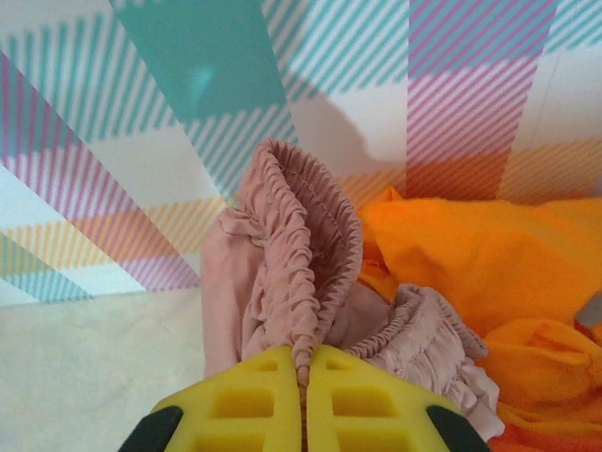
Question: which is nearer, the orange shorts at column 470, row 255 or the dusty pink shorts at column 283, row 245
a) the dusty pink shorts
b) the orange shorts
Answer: a) the dusty pink shorts

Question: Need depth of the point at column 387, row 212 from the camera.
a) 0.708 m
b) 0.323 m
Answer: b) 0.323 m

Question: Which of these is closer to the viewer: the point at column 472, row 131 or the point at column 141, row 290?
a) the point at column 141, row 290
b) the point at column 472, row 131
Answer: b) the point at column 472, row 131

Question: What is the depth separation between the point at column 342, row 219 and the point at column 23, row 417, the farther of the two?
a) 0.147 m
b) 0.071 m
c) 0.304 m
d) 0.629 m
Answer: c) 0.304 m

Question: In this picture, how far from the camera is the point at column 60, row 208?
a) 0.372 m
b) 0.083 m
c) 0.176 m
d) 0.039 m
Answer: a) 0.372 m

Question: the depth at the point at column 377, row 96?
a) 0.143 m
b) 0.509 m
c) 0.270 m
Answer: c) 0.270 m

